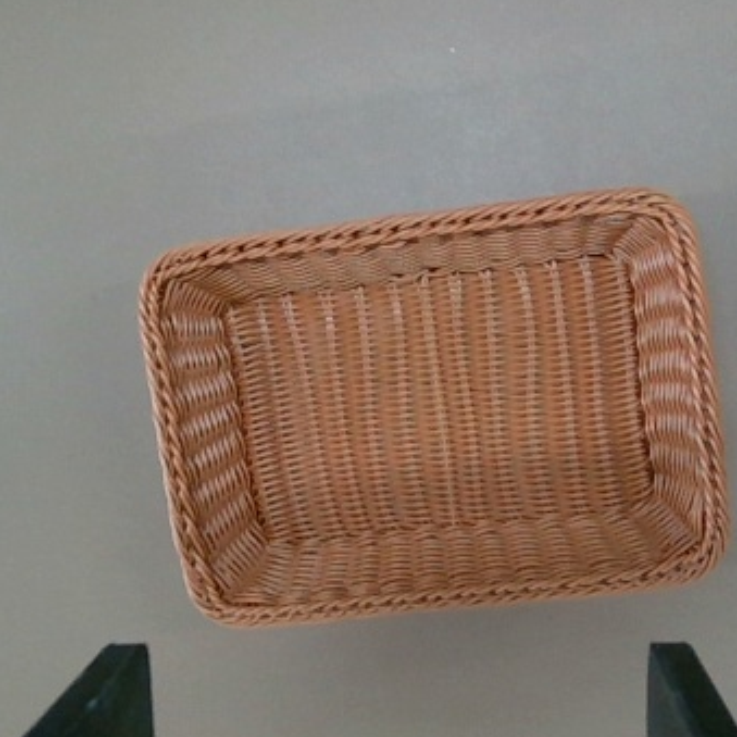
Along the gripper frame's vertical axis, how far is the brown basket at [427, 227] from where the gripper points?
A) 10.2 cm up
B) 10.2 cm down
A

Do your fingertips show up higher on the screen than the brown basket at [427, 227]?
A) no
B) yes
A

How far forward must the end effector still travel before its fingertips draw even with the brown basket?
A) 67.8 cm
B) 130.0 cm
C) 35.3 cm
C

